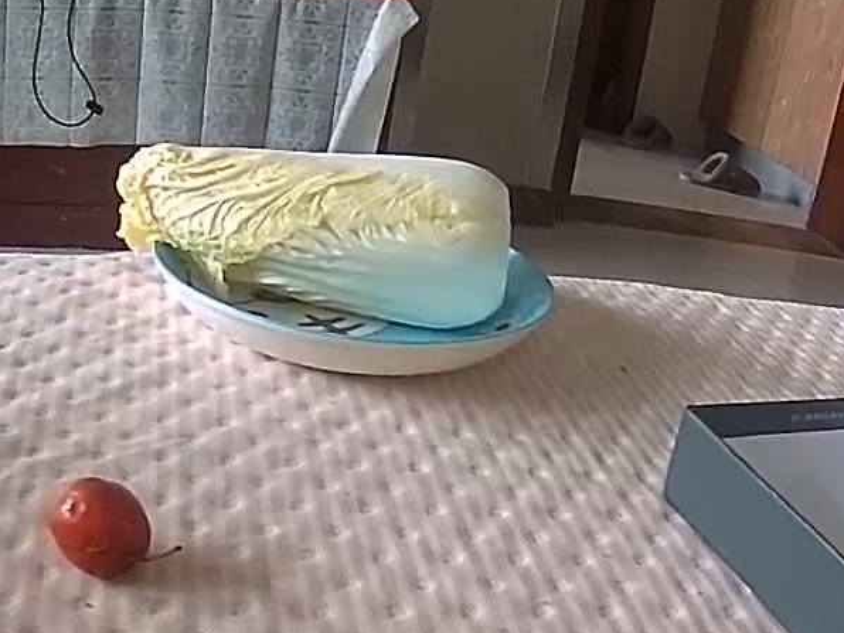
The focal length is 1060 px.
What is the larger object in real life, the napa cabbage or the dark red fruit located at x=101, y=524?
napa cabbage
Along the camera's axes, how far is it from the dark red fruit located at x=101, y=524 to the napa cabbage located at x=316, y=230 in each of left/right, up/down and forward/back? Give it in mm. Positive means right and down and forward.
72, -131, 162
